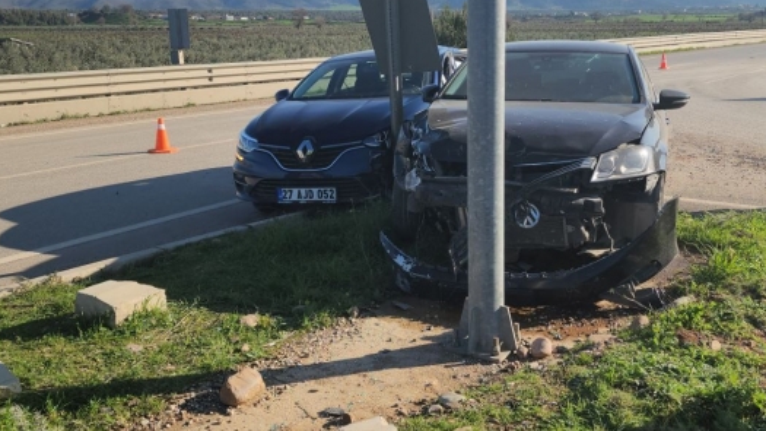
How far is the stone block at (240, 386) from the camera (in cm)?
409.8
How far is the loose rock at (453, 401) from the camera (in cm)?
402.0
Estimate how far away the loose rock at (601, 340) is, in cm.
475.6
